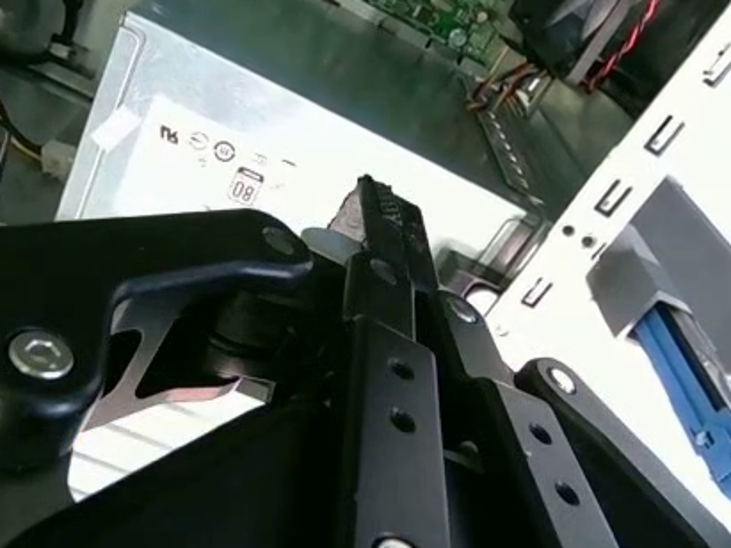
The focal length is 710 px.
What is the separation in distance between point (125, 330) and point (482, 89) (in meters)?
0.230

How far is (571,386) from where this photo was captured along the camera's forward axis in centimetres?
11.5

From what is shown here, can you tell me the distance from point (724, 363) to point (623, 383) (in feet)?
0.626

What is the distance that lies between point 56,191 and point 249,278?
0.633 ft

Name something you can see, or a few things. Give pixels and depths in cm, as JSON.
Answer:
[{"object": "box", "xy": [296, 98], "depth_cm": 20.4}]

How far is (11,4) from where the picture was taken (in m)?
0.328

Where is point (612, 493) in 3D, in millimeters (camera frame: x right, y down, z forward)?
(34, 30, 99)

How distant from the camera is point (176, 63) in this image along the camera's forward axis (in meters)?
0.197

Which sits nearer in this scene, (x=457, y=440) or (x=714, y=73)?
(x=457, y=440)

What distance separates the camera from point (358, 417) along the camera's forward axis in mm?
80

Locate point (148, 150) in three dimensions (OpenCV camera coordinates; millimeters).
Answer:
(-66, -38, 211)

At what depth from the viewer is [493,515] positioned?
8.5 centimetres

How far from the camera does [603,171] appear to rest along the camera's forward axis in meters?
0.203

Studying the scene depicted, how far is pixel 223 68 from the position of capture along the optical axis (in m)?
0.199

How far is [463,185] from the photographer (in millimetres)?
219

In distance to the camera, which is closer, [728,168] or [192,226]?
[192,226]

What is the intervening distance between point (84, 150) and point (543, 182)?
15.6 cm

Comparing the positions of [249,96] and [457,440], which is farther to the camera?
[249,96]
